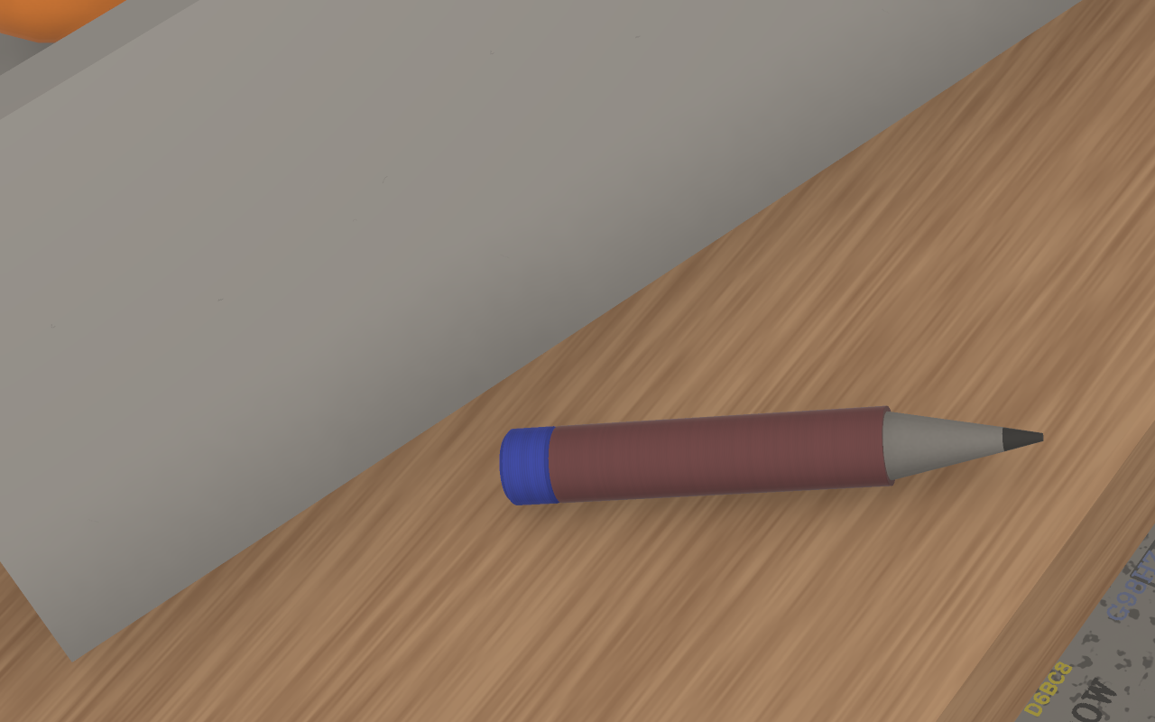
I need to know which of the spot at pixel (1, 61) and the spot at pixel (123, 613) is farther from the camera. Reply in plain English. I think the spot at pixel (1, 61).
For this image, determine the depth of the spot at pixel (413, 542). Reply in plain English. 49.6 centimeters from the camera.
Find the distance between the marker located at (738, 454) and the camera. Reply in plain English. Looks like 47.0 centimeters.
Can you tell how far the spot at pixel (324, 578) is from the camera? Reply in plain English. 49.6 centimeters or so.
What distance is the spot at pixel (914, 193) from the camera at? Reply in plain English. Its depth is about 52.4 centimeters.
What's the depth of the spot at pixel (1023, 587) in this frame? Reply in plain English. Around 44.9 centimeters.
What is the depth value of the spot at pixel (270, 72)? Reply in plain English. The camera is 44.7 centimeters from the spot at pixel (270, 72).
